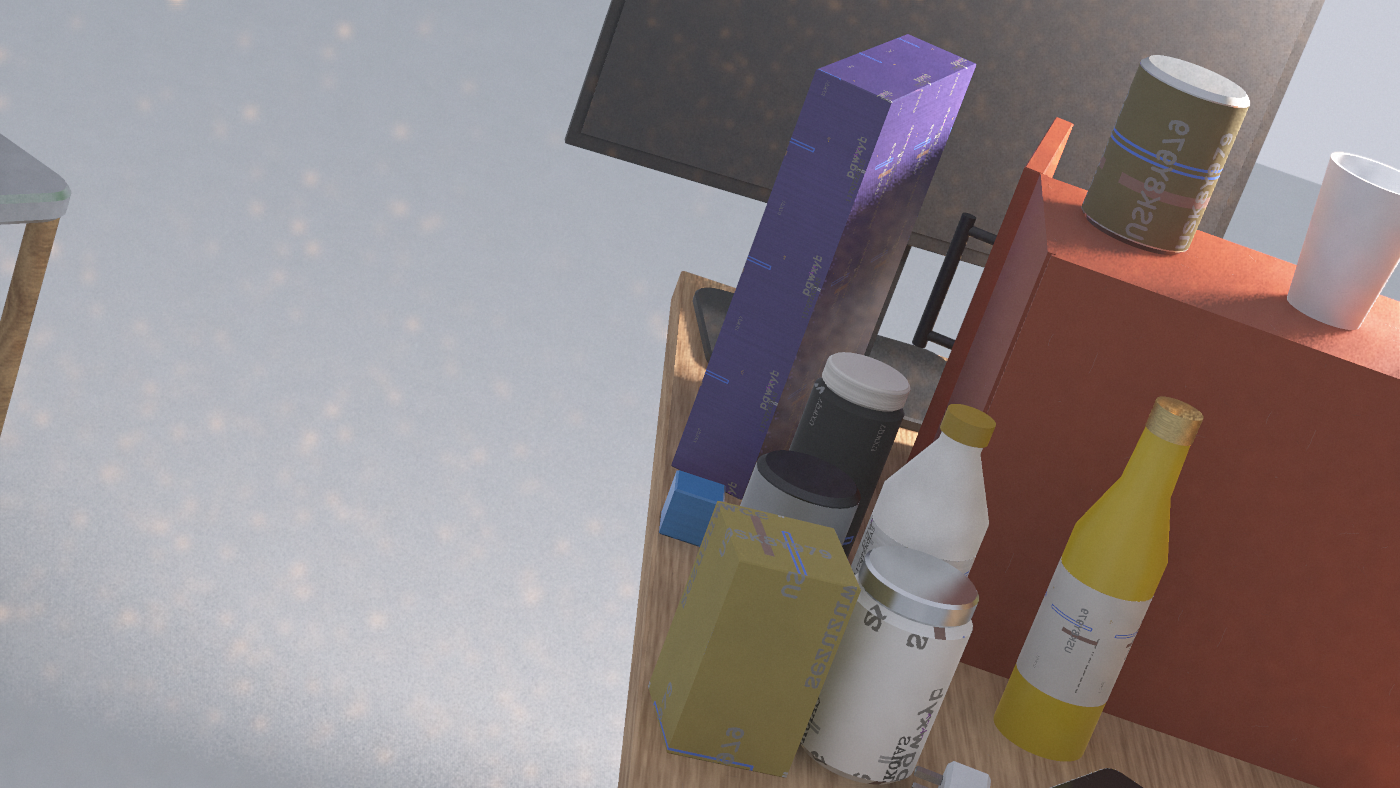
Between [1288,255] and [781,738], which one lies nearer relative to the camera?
[781,738]

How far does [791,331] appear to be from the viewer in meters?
1.96

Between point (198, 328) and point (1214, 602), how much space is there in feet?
6.82

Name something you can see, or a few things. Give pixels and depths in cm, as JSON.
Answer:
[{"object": "box", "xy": [752, 639], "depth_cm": 161.2}]

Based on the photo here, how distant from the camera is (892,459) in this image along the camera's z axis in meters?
2.16

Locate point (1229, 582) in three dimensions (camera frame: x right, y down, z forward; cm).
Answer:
(33.4, 11.9, 184.2)

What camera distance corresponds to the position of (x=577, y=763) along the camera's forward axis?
9.815 ft

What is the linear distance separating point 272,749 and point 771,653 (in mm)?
1297

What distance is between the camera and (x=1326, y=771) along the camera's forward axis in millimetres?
1882

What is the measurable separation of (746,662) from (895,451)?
1.922 ft

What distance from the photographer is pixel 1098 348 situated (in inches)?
70.73

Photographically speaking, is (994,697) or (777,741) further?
(994,697)

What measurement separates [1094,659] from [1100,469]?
12.8cm

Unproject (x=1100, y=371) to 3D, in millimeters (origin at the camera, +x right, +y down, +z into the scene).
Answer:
(247, -14, 1801)

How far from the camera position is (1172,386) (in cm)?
180.1

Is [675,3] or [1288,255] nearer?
[675,3]

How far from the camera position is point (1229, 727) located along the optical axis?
6.157 ft

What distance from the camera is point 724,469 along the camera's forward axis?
199.7 centimetres
